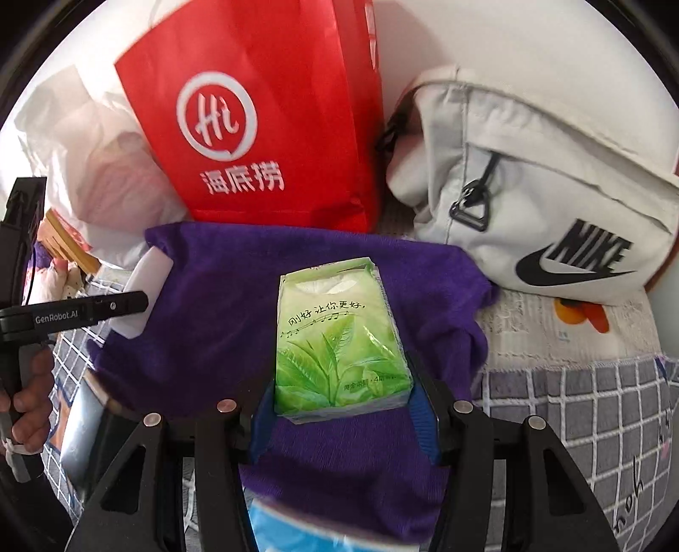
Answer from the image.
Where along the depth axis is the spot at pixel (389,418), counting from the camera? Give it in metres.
0.159
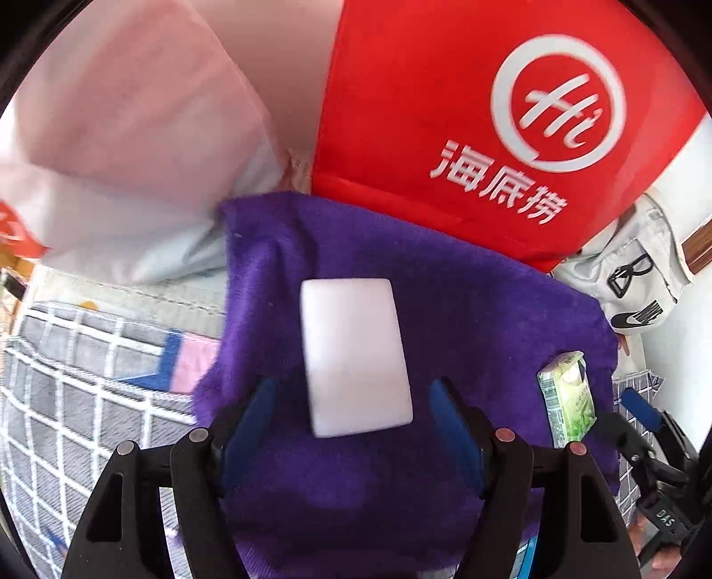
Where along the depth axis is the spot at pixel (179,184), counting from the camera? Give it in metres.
0.093
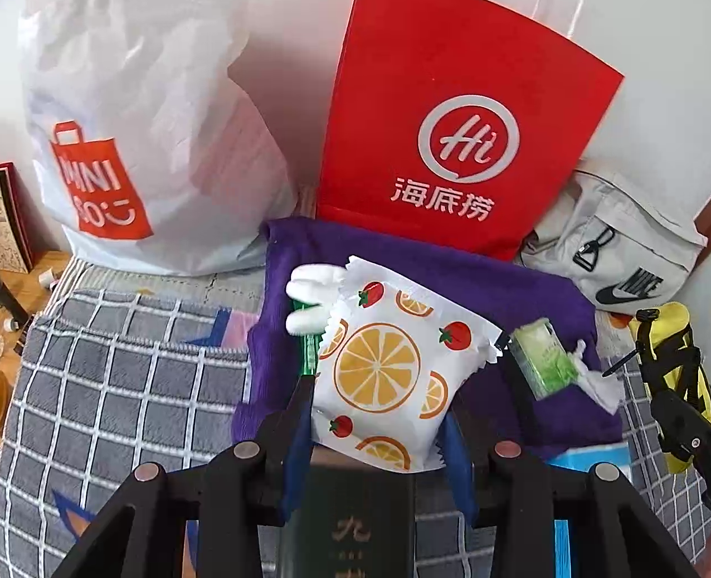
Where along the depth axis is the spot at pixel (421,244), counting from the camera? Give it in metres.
0.335
